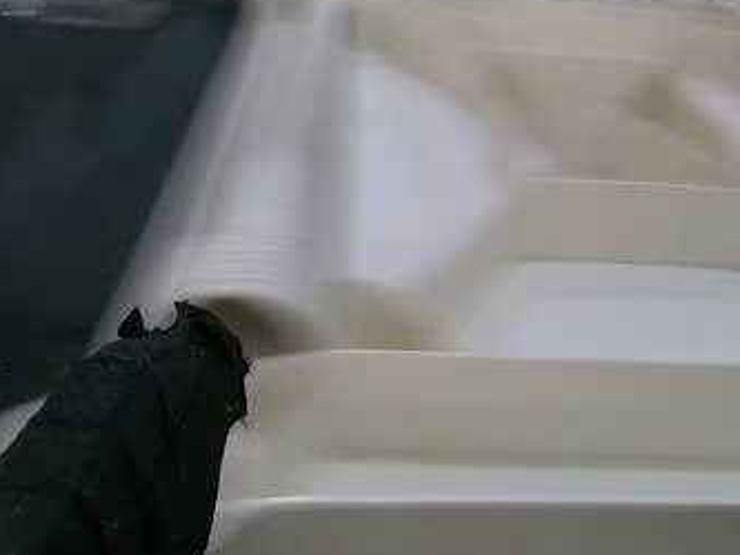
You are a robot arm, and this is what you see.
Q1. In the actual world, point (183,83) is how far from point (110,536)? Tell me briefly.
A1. The Euclidean distance from point (183,83) to point (110,536) measures 17.5 inches.

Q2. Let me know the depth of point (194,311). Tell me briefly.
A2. Point (194,311) lies at roughly 4.2 inches from the camera.

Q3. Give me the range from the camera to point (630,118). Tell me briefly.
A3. The camera is separated from point (630,118) by 17.3 inches.

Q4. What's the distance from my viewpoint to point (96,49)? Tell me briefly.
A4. From where the picture was taken, point (96,49) is about 20.8 inches away.

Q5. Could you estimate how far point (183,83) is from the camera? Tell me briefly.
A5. Point (183,83) lies at roughly 19.3 inches from the camera.

